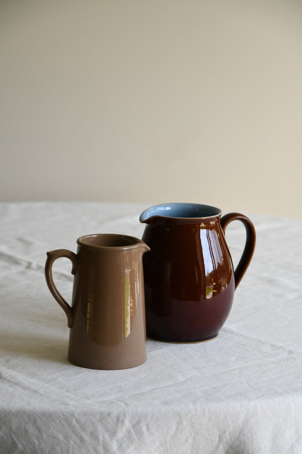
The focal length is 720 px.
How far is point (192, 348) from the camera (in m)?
0.87
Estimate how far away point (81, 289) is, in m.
0.81
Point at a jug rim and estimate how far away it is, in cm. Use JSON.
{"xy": [180, 211], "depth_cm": 95.0}
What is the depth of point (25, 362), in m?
0.82
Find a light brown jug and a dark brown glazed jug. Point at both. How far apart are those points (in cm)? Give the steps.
Light brown jug: at (104, 301), depth ≈ 79.9 cm
Dark brown glazed jug: at (189, 271), depth ≈ 86.2 cm
Offset across the image ≈ 10.2 cm
Depth offset = 86.2 - 79.9 = 6.3 cm
Straight-line distance = sqrt(offset across the image^2 + depth offset^2) = sqrt(10.2^2 + 6.3^2) = 12.0 cm
